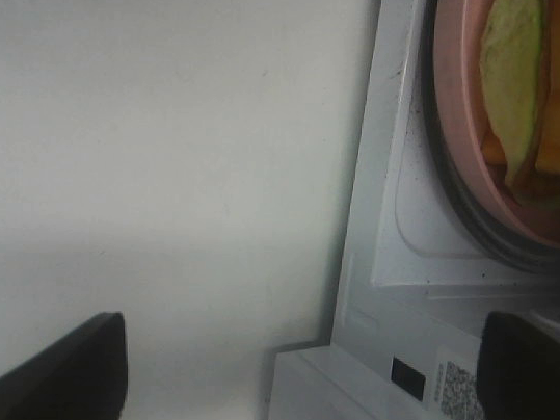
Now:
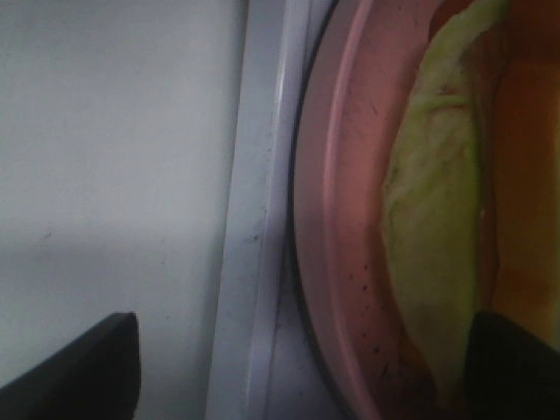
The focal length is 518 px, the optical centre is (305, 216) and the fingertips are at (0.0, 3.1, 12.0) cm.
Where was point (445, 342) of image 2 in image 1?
[515, 137]
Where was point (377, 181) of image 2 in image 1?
[476, 37]
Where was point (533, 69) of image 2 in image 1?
out of view
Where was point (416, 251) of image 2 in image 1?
[500, 79]
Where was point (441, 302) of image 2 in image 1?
[512, 112]
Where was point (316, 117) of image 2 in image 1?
out of view
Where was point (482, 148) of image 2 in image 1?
[544, 15]
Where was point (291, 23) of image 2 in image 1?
out of view
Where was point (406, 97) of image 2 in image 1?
out of view
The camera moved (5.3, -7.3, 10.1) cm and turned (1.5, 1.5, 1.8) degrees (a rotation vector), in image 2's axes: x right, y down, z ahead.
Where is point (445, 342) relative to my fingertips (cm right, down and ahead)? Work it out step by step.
Same point in image 1: (515, 137)
Lens distortion: small
Without the rotation = (515, 137) rotated by (-1.5, -1.5, -1.8) degrees = (496, 145)
Shift in y = 145 - 342 = -197 px
Pixels from centre = 145 - 216 = -71 px
Depth = (focal length * move down - pixels from centre * move ahead) / shift = (518 * (-7.3) - (-71) * 10.1) / (-197) = (-3781.4 - (-717.1)) / (-197) = -3064.3 / (-197) = 15.6 cm
Right of the camera = (x - centre x) * depth / focal length = (445 - 305) * 15.6 / 518 = 4.2 cm
Down from the camera = (y - centre y) * depth / focal length = (342 - 216) * 15.6 / 518 = 3.8 cm
Offset = (right, down, depth) - fingertips = (4.2, 3.8, 15.6) - (0.0, 3.1, 12.0) = (4.2, 0.7, 3.6) cm
Between the fingers? no
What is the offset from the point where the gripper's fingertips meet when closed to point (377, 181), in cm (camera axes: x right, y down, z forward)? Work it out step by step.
Same point in image 1: (476, 37)
Lens distortion: small
Without the rotation = (476, 37) rotated by (-1.5, -1.5, -1.8) degrees = (454, 48)
Shift in y = 48 - 181 = -133 px
Pixels from centre = 48 - 216 = -168 px
Depth = (focal length * move down - pixels from centre * move ahead) / shift = (518 * (-7.3) - (-168) * 10.1) / (-133) = (-3781.4 - (-1696.8)) / (-133) = -2084.6 / (-133) = 15.7 cm
Right of the camera = (x - centre x) * depth / focal length = (377 - 305) * 15.7 / 518 = 2.2 cm
Down from the camera = (y - centre y) * depth / focal length = (181 - 216) * 15.7 / 518 = -1.1 cm
Offset = (right, down, depth) - fingertips = (2.2, -1.1, 15.7) - (0.0, 3.1, 12.0) = (2.2, -4.2, 3.7) cm
Between the fingers? no
